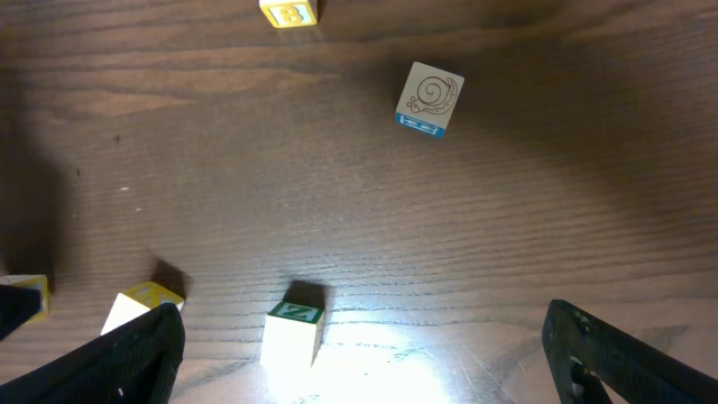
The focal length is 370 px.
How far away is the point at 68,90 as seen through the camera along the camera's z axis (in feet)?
0.842

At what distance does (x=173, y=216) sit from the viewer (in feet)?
0.815

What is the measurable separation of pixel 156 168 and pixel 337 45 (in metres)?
0.149

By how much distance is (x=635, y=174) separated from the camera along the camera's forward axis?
21.7 centimetres

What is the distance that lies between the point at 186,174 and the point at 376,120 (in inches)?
5.25

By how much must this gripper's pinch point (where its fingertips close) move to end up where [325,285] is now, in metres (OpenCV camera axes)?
(-0.019, 0.021, 0.143)

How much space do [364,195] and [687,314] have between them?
0.205 metres

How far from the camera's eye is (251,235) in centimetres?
24.3

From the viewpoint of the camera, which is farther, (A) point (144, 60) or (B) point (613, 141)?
(A) point (144, 60)

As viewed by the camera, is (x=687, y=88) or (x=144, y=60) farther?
(x=144, y=60)

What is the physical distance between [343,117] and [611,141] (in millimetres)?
165

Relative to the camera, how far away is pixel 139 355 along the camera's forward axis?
0.078 meters

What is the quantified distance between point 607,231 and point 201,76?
0.914 feet

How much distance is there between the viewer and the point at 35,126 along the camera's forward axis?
0.851ft

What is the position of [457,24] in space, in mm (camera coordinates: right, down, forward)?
(64, -111, 228)

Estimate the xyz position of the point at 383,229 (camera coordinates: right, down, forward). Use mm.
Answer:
(18, 19, 233)

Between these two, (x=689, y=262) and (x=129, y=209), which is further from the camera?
(x=129, y=209)

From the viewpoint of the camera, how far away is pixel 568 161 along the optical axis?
22.1 centimetres

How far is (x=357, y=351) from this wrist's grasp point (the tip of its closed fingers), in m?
0.155

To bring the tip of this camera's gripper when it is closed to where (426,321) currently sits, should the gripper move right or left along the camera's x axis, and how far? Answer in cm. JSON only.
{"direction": "right", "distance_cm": 4.5}

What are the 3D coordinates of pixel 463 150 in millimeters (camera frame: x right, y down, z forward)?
(68, -31, 228)

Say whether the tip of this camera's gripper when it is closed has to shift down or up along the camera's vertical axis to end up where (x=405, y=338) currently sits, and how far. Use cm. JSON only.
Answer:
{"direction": "down", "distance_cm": 5.3}

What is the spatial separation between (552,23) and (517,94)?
0.159 feet

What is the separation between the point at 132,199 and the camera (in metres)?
0.252

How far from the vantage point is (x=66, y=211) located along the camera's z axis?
0.843 feet
